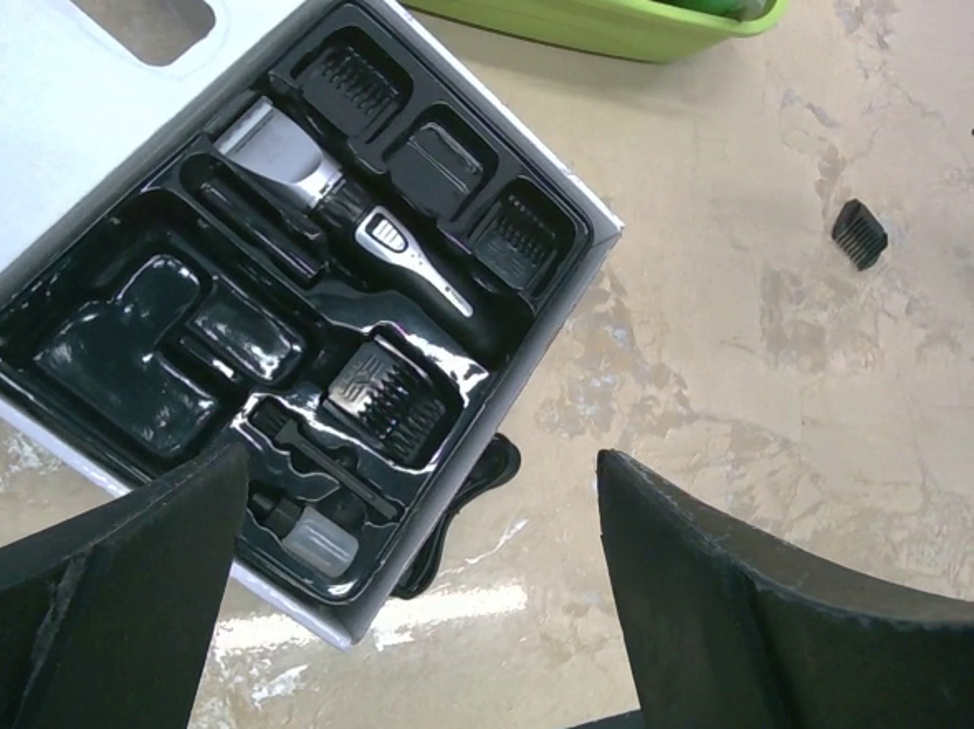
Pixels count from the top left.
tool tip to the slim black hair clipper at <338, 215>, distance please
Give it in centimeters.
Something like 20.3cm.

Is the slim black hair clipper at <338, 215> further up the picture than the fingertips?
Yes.

